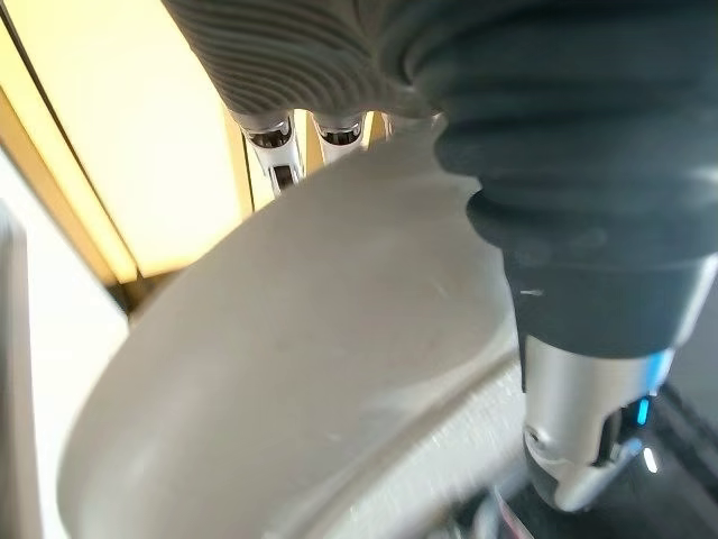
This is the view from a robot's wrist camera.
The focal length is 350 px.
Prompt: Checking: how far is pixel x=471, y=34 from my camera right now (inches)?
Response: 1.9 inches

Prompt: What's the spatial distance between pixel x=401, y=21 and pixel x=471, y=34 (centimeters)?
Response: 1.2 centimeters

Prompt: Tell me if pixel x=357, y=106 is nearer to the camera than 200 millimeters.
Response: yes

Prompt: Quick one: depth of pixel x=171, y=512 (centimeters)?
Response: 8.7 centimeters

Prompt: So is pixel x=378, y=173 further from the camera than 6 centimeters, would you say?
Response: yes

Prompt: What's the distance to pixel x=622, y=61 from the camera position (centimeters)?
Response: 4.2 centimeters

